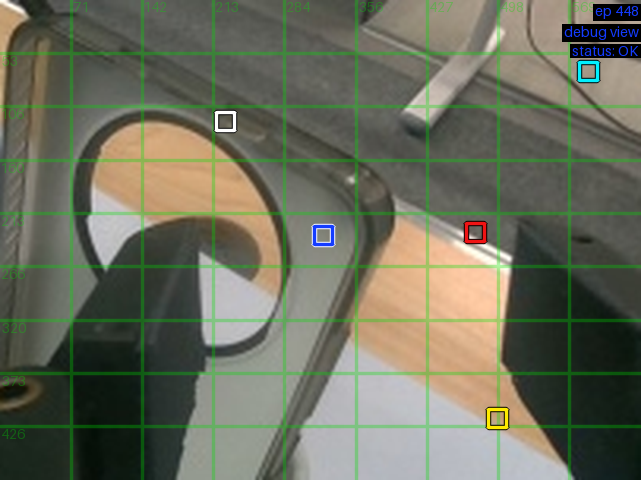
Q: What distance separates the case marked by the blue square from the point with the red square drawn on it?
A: 1.243 meters
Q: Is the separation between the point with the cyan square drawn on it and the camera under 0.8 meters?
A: no
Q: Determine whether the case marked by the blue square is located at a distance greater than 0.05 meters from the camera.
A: yes
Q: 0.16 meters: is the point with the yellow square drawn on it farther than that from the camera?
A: yes
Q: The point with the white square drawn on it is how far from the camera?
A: 0.115 meters
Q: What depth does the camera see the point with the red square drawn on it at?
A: 1.327 meters
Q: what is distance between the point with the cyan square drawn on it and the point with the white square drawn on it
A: 1.855 meters
